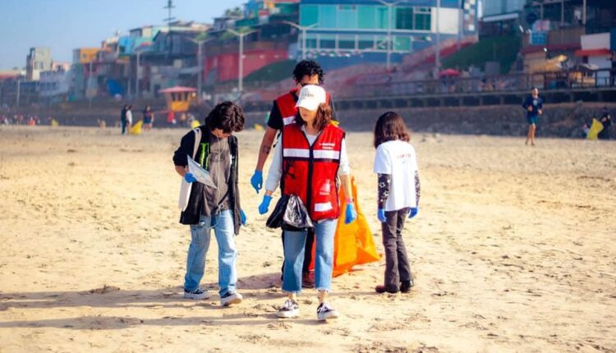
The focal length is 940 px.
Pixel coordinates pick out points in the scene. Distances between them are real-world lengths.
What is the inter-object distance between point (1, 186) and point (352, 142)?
23.1m

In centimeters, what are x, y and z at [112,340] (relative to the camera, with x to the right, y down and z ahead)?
(-131, 110, 626)

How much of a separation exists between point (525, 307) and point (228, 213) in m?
2.44

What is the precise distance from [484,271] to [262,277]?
2.14m

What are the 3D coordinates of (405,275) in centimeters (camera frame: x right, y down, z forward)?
(83, 84, 798)

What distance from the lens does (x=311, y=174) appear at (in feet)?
22.7

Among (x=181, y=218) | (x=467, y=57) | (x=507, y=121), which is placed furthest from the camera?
(x=467, y=57)

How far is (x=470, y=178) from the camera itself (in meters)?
19.2

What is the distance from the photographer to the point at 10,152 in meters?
29.2

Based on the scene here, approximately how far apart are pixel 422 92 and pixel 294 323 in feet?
174

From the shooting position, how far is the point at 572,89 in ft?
143

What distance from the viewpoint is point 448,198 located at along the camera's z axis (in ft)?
51.0

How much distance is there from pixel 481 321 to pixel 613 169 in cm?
1496

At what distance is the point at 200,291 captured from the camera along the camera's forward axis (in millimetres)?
7676

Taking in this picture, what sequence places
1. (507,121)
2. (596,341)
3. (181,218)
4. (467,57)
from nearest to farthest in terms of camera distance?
(596,341) → (181,218) → (507,121) → (467,57)

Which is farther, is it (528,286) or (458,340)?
(528,286)

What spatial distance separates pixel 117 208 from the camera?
1343 cm

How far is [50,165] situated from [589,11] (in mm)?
44239

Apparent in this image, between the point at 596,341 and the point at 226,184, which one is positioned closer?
the point at 596,341

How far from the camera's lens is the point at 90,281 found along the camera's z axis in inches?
330

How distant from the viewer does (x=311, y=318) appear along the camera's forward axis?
703 cm

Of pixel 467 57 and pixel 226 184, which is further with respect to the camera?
pixel 467 57

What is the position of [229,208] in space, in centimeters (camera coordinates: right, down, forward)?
(-63, 25, 747)
